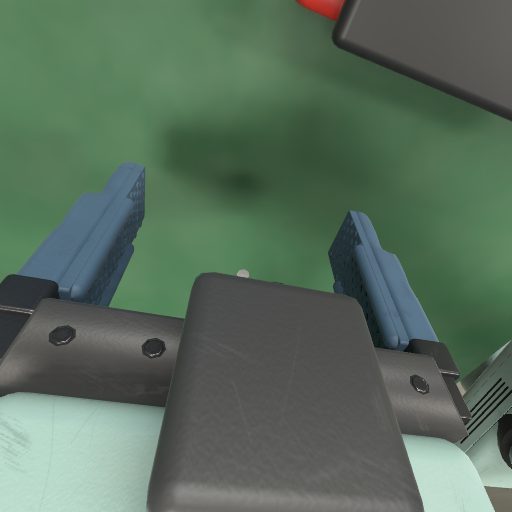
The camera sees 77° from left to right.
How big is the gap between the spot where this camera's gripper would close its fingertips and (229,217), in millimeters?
59

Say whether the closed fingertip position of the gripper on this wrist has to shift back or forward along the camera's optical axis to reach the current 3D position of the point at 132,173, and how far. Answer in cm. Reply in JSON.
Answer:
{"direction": "back", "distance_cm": 2.3}

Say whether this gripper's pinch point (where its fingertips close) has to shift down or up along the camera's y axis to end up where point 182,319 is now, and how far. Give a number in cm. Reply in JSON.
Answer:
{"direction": "down", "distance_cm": 3.5}

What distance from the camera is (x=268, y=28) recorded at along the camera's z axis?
5.84 inches

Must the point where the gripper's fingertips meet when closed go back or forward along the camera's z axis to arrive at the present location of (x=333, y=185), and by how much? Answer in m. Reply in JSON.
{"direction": "forward", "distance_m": 0.042}

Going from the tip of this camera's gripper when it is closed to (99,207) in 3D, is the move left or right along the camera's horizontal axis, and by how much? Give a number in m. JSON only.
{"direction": "left", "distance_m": 0.049}

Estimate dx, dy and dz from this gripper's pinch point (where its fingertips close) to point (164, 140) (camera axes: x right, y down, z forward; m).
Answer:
(-0.046, -0.044, 0.025)

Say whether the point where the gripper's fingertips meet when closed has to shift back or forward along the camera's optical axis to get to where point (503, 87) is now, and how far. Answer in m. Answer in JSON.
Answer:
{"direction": "back", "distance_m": 0.037}

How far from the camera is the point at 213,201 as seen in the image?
0.207 meters

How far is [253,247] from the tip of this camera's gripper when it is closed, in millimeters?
76

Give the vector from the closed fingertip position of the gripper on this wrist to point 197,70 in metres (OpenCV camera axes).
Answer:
(-0.024, -0.071, 0.003)

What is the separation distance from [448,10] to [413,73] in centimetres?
1.9

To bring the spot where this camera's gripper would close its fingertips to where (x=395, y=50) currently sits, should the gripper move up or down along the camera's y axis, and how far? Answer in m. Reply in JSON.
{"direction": "up", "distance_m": 0.051}

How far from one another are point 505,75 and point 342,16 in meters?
0.064

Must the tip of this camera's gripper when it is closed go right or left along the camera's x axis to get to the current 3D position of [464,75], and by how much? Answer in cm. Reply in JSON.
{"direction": "right", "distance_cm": 8.1}

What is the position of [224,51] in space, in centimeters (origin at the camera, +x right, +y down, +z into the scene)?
(-1.5, -9.8, 15.4)

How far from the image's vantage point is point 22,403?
5.4cm

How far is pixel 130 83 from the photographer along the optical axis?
0.536 ft

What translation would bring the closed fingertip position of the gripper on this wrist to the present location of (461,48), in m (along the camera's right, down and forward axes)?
(0.076, -0.051, -0.045)
